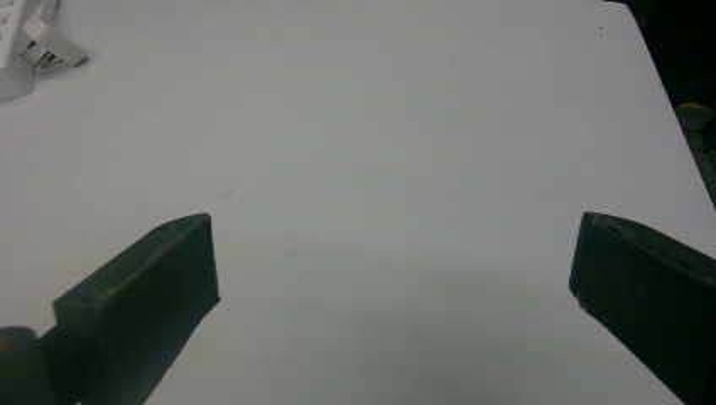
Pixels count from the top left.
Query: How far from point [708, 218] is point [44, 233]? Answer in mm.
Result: ~338 mm
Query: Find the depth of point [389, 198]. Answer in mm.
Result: ~195 mm
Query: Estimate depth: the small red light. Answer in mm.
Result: not in the image
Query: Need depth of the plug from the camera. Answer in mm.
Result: ~301 mm
